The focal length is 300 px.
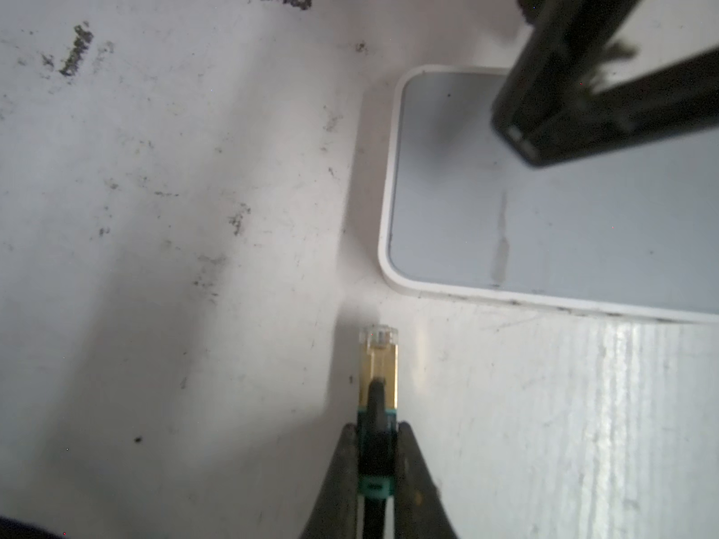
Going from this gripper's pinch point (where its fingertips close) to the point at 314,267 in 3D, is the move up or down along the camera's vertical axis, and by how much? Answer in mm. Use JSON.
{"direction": "up", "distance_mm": 50}

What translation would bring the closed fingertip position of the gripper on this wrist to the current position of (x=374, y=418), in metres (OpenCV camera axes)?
(0.000, -0.009, -0.008)

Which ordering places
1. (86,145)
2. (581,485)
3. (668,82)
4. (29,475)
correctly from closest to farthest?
(668,82), (581,485), (29,475), (86,145)

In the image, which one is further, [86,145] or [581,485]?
[86,145]

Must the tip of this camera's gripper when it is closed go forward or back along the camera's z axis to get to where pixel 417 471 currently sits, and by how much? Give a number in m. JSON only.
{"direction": "back", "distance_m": 0.023}

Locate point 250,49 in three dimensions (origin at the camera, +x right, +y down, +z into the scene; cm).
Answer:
(-4.7, -9.0, 13.3)

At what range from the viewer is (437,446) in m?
0.10

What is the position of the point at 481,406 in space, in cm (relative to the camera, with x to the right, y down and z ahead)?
(4.0, 4.2, 9.8)

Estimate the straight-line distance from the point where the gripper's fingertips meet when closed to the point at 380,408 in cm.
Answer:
1.4

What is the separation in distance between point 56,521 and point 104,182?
0.12 metres

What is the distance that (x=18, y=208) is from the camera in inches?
5.27

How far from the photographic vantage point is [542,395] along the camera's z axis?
0.10 m

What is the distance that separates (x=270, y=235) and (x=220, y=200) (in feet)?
0.08

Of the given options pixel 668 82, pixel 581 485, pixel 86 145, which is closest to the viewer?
pixel 668 82

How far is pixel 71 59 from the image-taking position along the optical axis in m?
0.14

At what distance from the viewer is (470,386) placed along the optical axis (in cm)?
9.9

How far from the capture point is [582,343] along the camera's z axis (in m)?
0.10

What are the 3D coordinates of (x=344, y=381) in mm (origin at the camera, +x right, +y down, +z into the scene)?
(-5, 36, 105)

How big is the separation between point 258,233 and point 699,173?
160 millimetres

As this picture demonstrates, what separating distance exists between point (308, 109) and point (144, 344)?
106mm

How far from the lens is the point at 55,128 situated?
0.455 feet

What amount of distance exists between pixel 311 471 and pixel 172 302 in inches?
3.00

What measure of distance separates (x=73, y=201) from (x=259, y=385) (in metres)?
0.11

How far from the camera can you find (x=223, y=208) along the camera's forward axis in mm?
122

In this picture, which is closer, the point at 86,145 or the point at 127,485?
the point at 127,485

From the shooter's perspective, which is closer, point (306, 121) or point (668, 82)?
point (668, 82)

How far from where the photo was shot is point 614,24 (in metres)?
0.05
